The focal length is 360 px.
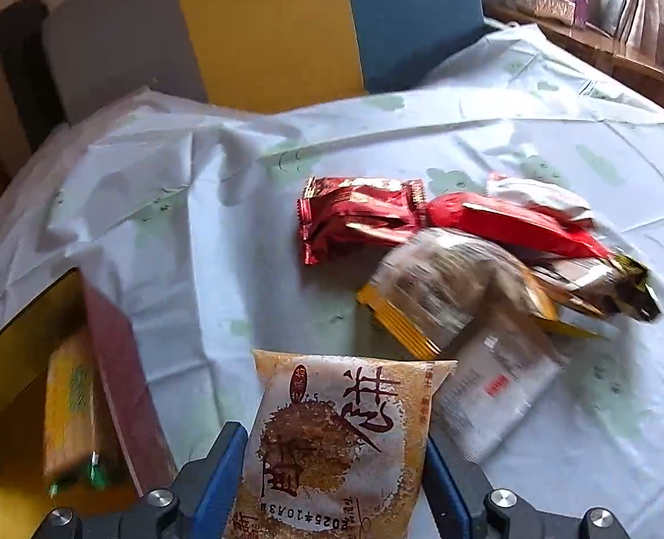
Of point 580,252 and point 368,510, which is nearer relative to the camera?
point 368,510

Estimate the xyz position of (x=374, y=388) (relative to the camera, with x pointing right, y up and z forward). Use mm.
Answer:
(12, -34, 99)

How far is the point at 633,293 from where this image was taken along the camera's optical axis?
0.497ft

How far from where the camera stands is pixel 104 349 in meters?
0.14

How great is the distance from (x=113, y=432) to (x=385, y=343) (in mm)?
149

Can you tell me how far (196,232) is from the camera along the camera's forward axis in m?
0.24

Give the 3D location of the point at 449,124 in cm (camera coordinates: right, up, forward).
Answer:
(11.2, 14.6, 31.7)

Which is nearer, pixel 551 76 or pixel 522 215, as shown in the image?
pixel 522 215

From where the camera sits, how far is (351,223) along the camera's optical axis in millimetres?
200

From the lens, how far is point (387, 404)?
0.10 meters

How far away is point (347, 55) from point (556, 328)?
83.3 centimetres

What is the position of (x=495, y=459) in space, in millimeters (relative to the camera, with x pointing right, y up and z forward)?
(75, -83, 132)

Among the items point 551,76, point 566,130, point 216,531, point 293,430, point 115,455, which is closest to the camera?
point 216,531

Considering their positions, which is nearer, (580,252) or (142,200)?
(580,252)

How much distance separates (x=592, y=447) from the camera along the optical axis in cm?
12.6

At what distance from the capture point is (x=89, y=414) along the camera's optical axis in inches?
5.38

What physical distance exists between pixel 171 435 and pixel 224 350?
0.06m

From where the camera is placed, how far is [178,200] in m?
0.28

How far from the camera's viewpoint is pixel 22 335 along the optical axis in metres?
0.17

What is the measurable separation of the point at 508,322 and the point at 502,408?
1.75 inches

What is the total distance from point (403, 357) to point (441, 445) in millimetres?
81

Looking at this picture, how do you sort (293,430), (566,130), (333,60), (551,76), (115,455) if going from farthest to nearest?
1. (333,60)
2. (551,76)
3. (566,130)
4. (115,455)
5. (293,430)

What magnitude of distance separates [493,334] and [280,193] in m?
0.18
